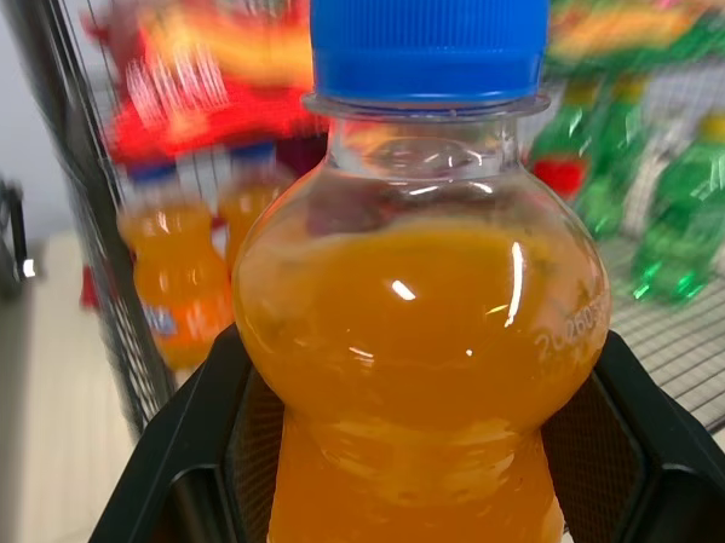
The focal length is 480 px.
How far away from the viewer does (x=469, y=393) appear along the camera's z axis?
0.206 ft

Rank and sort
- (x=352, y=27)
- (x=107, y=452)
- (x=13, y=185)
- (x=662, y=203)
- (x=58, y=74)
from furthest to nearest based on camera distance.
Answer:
(x=13, y=185)
(x=662, y=203)
(x=107, y=452)
(x=58, y=74)
(x=352, y=27)

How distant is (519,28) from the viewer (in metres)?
0.06

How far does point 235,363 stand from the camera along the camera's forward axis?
0.07 m

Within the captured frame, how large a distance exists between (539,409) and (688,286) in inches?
16.13

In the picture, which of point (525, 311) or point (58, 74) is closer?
point (525, 311)

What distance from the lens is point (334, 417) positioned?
0.07 metres

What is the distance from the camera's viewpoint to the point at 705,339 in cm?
38.7

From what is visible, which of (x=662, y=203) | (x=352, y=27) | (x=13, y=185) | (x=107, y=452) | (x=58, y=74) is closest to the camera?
(x=352, y=27)

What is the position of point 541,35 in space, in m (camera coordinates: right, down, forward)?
(0.023, -0.030, 0.061)

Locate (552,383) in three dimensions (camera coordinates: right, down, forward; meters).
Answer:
(0.026, 0.015, 0.065)

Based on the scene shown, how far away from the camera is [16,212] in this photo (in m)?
0.47

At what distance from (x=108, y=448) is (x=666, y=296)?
0.45 m

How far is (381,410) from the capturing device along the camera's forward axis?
0.07m

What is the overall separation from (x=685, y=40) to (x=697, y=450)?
248 mm

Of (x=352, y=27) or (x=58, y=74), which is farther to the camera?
(x=58, y=74)

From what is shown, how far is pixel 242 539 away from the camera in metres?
0.07

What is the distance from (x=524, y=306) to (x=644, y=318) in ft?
1.37

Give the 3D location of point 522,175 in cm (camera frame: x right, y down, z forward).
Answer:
(2.4, -1.4, 7.1)

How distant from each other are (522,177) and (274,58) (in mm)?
128

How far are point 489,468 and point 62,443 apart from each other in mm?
328

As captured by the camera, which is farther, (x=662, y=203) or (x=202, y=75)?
(x=662, y=203)

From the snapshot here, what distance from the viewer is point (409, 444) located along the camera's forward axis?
68 millimetres
